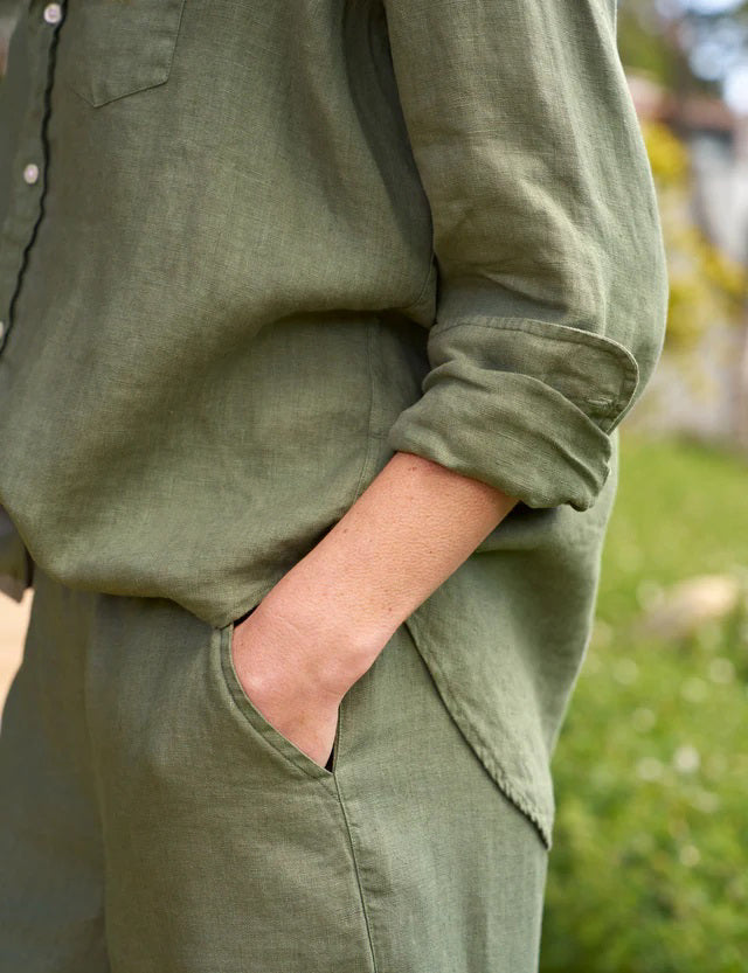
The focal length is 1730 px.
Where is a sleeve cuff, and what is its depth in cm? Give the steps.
Pixel: (520, 407)
Opposite edges: (406, 409), (623, 414)
Size in pixels = √((623 - 406)² + (414 - 409)²) = 217 px
True size ≈ 11.3 cm
Depth = focal length · true size / size in pixels = 1730 · 11.3 / 217 = 90.1 cm
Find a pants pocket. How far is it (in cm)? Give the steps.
Pixel: (262, 721)
Opposite edges: (215, 630), (319, 779)
Size in pixels = √((319 - 215)² + (779 - 630)²) = 182 px
True size ≈ 9.5 cm
Depth = focal length · true size / size in pixels = 1730 · 9.5 / 182 = 90.3 cm
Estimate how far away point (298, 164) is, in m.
0.934
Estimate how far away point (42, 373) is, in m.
0.962
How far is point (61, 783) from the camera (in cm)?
105.8
